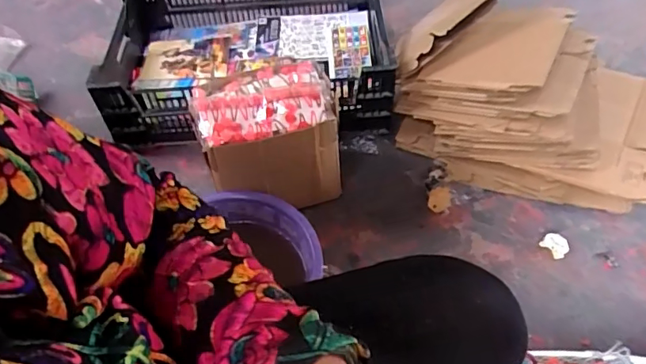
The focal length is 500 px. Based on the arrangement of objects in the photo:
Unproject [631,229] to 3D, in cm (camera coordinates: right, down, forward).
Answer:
(57.6, 8.9, 94.0)

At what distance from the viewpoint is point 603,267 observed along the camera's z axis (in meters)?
0.90

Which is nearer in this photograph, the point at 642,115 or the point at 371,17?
the point at 642,115

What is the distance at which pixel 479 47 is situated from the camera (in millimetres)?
996

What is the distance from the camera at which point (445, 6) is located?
1.06 metres

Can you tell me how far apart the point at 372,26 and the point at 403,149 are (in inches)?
12.72

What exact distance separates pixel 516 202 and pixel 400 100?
30.7cm

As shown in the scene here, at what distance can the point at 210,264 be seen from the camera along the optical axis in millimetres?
287

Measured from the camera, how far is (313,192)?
3.130 feet

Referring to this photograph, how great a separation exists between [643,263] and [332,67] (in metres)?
0.73

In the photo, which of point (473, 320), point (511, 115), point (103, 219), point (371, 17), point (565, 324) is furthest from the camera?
point (371, 17)

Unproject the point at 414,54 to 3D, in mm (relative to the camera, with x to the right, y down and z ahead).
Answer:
(180, -252, 993)

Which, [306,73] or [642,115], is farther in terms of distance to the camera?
[642,115]

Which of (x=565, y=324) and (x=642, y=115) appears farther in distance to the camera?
(x=642, y=115)

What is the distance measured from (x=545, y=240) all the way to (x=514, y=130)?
0.21m

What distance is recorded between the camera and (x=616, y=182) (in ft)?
3.00

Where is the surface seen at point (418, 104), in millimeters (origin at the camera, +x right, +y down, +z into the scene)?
(193, -158, 1019)

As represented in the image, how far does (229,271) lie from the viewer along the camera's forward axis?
0.28 meters

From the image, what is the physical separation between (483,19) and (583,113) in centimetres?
26.3

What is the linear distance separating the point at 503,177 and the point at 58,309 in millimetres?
904

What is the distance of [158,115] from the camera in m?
1.05

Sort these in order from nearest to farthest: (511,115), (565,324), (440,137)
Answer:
(565,324) < (511,115) < (440,137)

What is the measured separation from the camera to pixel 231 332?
24.7 cm
